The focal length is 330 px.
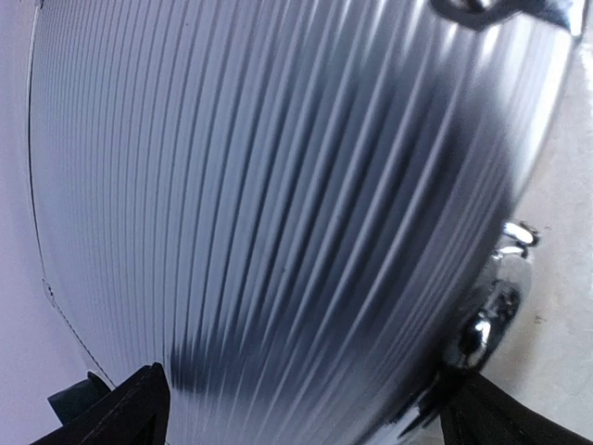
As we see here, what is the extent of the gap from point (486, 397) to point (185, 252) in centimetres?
8.2

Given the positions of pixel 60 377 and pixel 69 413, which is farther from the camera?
pixel 60 377

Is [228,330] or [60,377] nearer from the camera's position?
[228,330]

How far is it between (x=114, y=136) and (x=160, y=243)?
3.1 centimetres

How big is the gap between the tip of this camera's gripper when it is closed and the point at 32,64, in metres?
0.179

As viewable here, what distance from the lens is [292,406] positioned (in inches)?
2.76

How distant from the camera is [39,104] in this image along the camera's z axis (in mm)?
106

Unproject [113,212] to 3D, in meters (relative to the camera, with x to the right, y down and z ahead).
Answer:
(-0.053, -0.003, 0.085)

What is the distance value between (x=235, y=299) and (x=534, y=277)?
0.091m

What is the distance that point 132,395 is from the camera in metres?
0.072

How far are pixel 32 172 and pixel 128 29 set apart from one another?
0.402 feet

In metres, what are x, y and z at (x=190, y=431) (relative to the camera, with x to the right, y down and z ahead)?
(-0.042, 0.082, 0.107)

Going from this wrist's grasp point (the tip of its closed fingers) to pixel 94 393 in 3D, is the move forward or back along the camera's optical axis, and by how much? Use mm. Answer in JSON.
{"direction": "forward", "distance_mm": 205}

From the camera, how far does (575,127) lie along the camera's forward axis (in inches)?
2.67

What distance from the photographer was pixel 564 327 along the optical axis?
0.081 m

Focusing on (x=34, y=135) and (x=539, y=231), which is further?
(x=34, y=135)

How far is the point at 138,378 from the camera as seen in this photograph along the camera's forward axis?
8.1cm

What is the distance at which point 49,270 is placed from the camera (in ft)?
0.514

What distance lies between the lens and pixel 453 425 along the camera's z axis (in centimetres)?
7.9

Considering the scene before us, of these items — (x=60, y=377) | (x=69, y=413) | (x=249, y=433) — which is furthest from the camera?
(x=60, y=377)

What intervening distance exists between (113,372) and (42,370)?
0.485 meters

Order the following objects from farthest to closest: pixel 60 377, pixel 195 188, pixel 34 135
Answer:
pixel 60 377 → pixel 34 135 → pixel 195 188

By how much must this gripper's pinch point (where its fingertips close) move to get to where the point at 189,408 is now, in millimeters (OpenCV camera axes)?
(-39, 14, 4)

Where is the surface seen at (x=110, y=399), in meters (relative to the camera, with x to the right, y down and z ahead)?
(-0.049, 0.046, 0.068)

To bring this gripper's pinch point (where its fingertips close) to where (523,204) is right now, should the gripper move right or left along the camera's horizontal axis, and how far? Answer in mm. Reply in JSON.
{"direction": "right", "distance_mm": 67}

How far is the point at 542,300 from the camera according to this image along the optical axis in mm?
84
